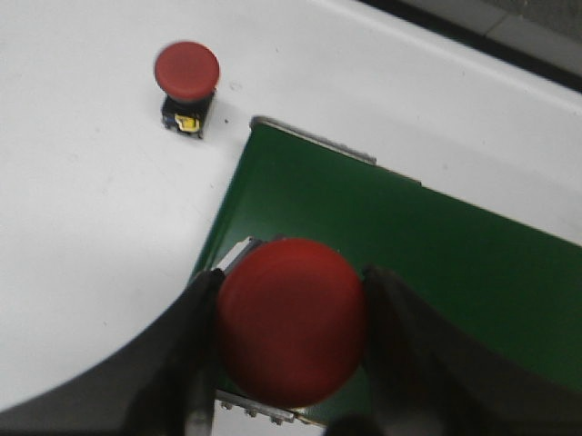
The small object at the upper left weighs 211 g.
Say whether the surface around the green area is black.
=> No, the surface around it is white.
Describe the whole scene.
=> A large, blurry red round object sits between dark gripper fingers in the foreground, in front of a dark green, flat-looking area with a pale edge. The surrounding surface is white, and a smaller red-topped object with a black and yellow lower part stands on it near the upper left.
I want to know how far the red button seen at (291, 331) is from the camera. Answer in a sentence.
=> The camera is 10.2 cm from the red button seen at (291, 331).
Estimate the camera's range to the point seen at (436, 264). Tell me briefly.
=> Somewhere near 27.3 cm.
I'm wondering how far the white tabletop seen at (81, 236) is from the point seen at (436, 264). Tell me briefly.
=> The distance is about 23.3 cm.
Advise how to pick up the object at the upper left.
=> Close the gripper gently around its sides and lift it straight up so it doesn't tip over.
I need the actual distance from the spot at pixel (149, 227) to the red button seen at (291, 331), not the on-screen one. Tell me briefly.
=> Roughly 23.3 cm in a straight line.
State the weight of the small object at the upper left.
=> 211 g
